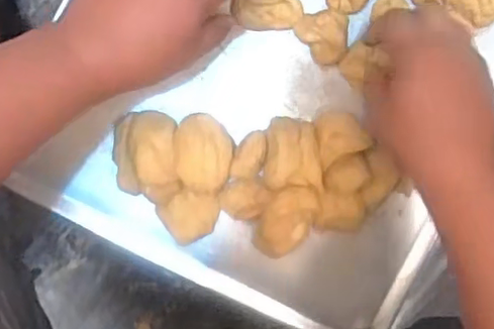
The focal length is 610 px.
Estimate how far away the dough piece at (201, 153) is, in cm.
44.6
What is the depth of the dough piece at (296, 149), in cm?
45.1
